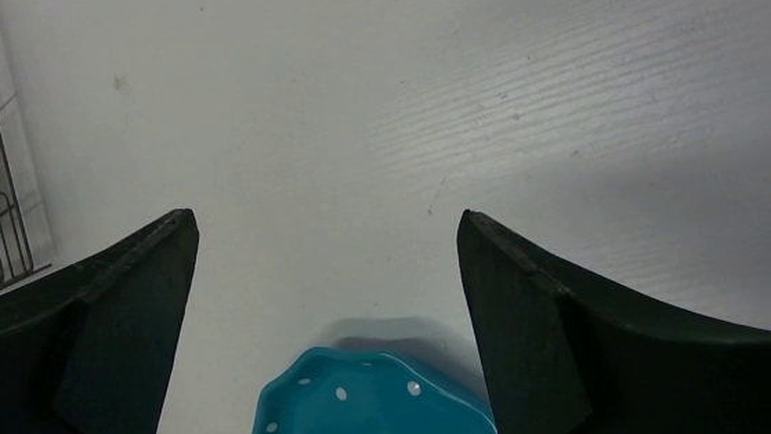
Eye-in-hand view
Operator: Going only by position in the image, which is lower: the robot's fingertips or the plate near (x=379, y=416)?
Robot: The plate near (x=379, y=416).
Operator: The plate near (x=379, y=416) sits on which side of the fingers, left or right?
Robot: Right.
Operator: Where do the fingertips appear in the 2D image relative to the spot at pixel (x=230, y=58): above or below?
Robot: Below.
